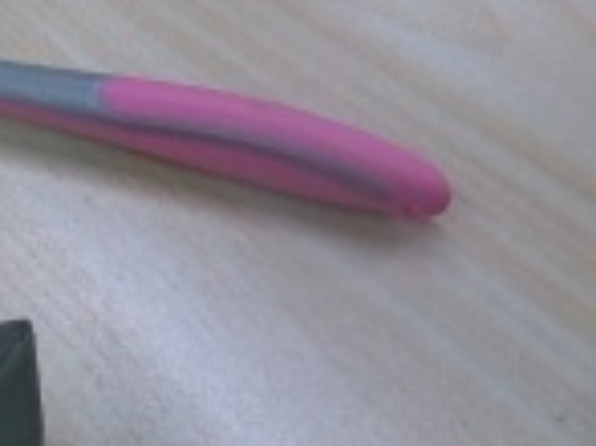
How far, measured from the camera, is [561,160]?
0.436ft

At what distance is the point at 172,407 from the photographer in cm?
11.0

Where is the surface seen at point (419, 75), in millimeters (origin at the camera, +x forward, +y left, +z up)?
(143, -19, 23)

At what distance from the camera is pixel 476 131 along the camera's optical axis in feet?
0.45

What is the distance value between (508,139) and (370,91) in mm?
23

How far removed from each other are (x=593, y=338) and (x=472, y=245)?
0.02 meters

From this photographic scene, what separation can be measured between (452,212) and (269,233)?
1.03 inches

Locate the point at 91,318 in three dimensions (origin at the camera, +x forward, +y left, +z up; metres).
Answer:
(0.116, 0.027, -0.013)

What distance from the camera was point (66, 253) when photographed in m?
0.12

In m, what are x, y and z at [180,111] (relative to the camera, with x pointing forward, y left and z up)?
(0.124, 0.016, 0.015)

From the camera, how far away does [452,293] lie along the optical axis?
0.12 meters

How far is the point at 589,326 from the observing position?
0.12 meters

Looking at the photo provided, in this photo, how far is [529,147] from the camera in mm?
134

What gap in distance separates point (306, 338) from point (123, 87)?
44mm

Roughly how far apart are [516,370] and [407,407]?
1.5cm

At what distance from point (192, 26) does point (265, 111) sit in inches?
1.31

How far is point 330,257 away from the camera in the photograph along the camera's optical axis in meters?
0.12

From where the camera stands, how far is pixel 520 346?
115mm
